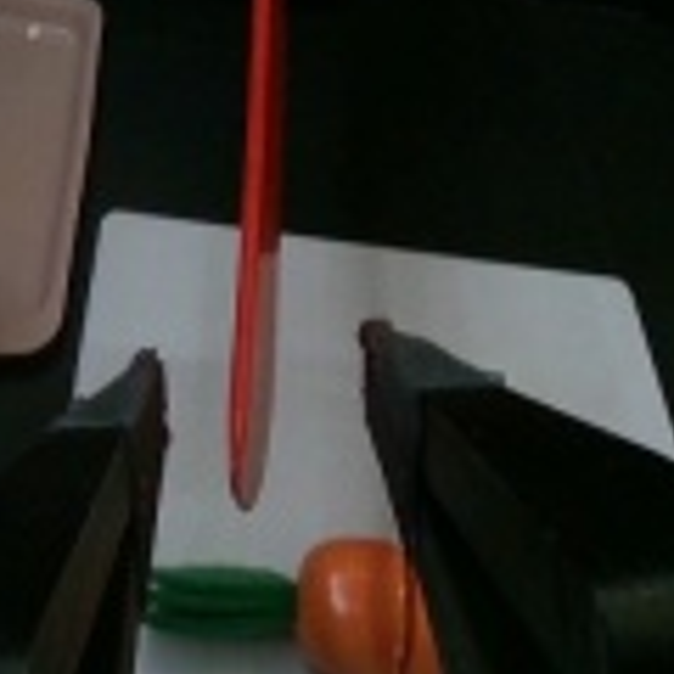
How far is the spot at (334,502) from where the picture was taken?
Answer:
Somewhere near 41.2 cm.
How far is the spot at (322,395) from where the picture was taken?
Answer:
Somewhere near 44.3 cm.
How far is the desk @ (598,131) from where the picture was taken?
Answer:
Somewhere near 60.6 cm.
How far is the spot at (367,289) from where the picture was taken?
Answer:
Somewhere near 48.6 cm.
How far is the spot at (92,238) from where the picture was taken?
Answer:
Somewhere near 47.5 cm.
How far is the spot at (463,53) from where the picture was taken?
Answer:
Somewhere near 62.7 cm.
